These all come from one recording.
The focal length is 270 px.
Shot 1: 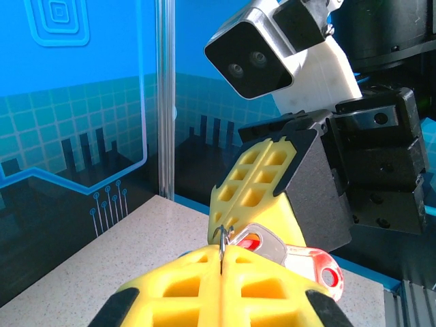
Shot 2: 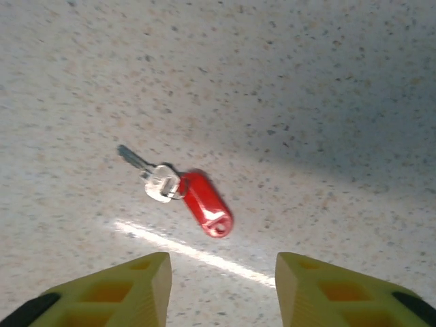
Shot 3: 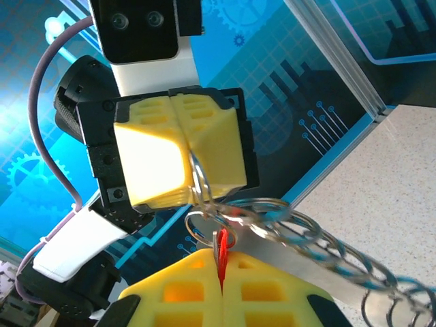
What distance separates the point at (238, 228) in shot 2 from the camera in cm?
The depth is 17.8 centimeters.
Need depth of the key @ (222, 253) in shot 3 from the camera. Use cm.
Roughly 8.5 centimeters from the viewpoint.
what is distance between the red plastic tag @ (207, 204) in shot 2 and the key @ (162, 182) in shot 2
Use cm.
Best guess: 3.6 centimeters.
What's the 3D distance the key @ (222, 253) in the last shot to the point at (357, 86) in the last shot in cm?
Best guess: 83.8 centimeters.
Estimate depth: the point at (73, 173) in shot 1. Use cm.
Maybe 59.5 centimeters.
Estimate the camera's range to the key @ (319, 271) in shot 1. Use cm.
It's about 9.6 centimeters away.
